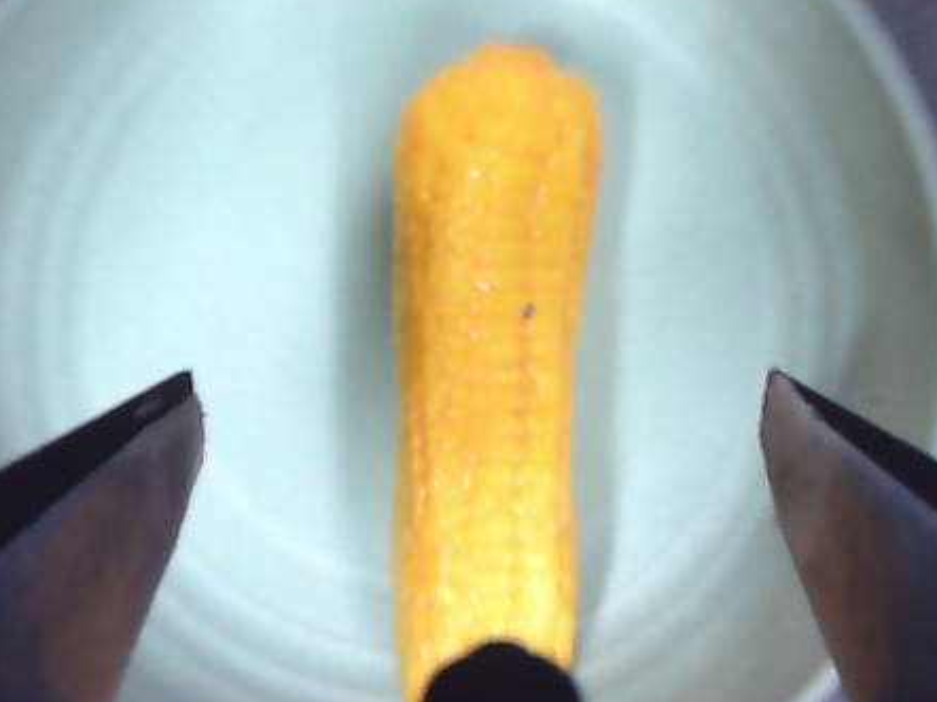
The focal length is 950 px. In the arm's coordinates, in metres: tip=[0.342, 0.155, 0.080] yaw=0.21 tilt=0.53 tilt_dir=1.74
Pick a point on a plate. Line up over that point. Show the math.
Plate: at (140, 191)
Spot straight below the gripper: (477, 389)
Gap right in the image ≈ -0.071 m
Gap up in the image ≈ 0.040 m
Image right, in the arm's axes = (cos(yaw), sin(yaw)) = (cos(0.21), sin(0.21)) = (0.978, 0.208)
Image up, in the arm's axes = (-sin(yaw), cos(yaw)) = (-0.208, 0.978)
Move = gap right × image right + gap up × image up = -0.071 × (0.978, 0.208) + 0.040 × (-0.208, 0.978) = (-0.078, 0.024) m
New position = tip + move = (0.342, 0.155) + (-0.078, 0.024) = (0.264, 0.179) m
Length of the move = √((-0.078)² + 0.024²) = 0.082 m
Already lined up (within 0.02 m)? 0.082 ≥ 0.02, so no
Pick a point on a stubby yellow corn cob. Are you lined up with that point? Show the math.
Stubby yellow corn cob: at (499, 141)
Spot straight below the gripper: (477, 389)
Gap right in the image ≈ 0.003 m
Gap up in the image ≈ 0.044 m
Image right, in the arm's axes = (cos(yaw), sin(yaw)) = (cos(0.21), sin(0.21)) = (0.978, 0.208)
Image up, in the arm's axes = (-sin(yaw), cos(yaw)) = (-0.208, 0.978)
Move = gap right × image right + gap up × image up = 0.003 × (0.978, 0.208) + 0.044 × (-0.208, 0.978) = (-0.006, 0.044) m
New position = tip + move = (0.342, 0.155) + (-0.006, 0.044) = (0.336, 0.199) m
Length of the move = √((-0.006)² + 0.044²) = 0.044 m
Lined up (within 0.02 m)? 0.044 ≥ 0.02, so no
